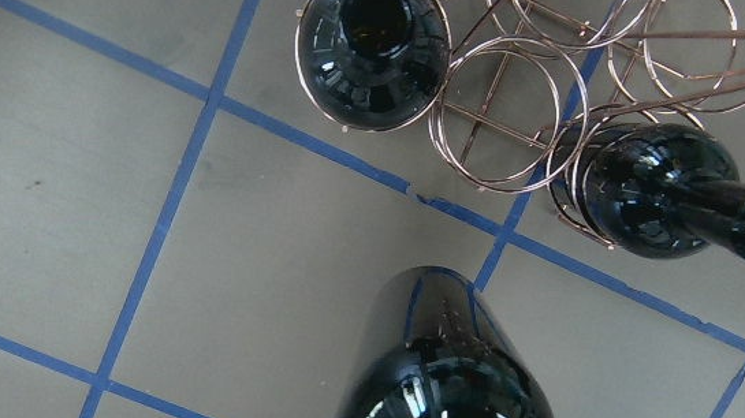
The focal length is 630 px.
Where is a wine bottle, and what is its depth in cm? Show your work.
Location: (656, 189)
Endpoints: (647, 256), (724, 149)
Apparent size = √((724 - 647)² + (256 - 149)²) = 132 px
Actual size ≈ 6.4 cm
Distance from the camera = focal length × actual size / apparent size = 630 × 6.4 / 132 = 30.5 cm
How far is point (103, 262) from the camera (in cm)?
47.6
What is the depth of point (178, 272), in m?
0.481
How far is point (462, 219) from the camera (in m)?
0.484
